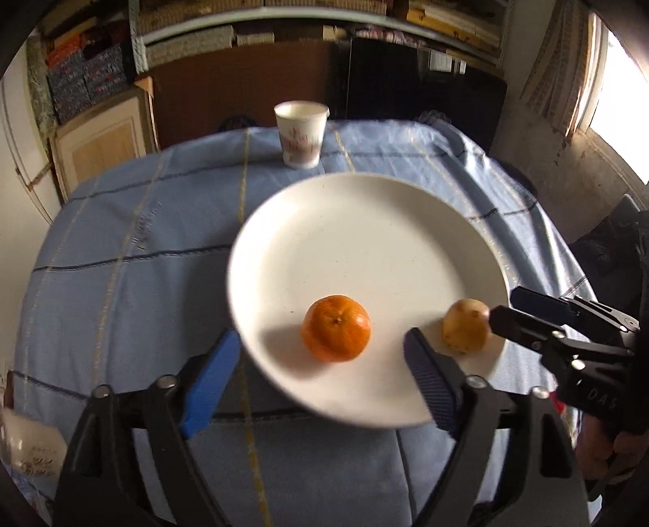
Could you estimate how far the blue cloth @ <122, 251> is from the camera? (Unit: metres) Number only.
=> 0.233
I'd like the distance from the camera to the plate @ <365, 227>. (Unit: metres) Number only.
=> 0.264
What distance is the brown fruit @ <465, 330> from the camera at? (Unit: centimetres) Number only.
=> 16.7
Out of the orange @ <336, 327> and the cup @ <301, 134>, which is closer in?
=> orange
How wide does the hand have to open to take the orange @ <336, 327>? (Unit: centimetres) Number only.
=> 4.7
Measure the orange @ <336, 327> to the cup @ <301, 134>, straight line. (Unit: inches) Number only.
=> 9.9
